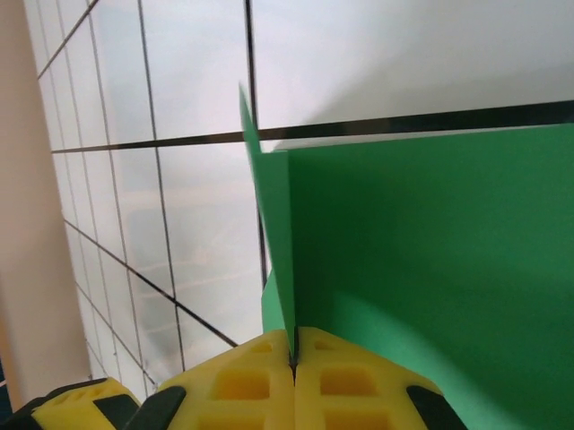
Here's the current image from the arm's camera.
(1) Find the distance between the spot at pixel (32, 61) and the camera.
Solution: 19.9 in
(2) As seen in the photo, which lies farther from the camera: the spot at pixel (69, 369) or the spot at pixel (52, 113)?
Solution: the spot at pixel (69, 369)
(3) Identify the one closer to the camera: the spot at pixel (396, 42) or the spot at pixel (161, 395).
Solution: the spot at pixel (161, 395)
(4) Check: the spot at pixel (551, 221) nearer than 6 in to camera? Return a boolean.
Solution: true
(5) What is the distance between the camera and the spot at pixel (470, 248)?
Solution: 3.1 in
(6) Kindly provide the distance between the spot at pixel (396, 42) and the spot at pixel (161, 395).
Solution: 3.5 in
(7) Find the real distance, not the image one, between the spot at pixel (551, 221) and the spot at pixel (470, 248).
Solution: 0.6 in
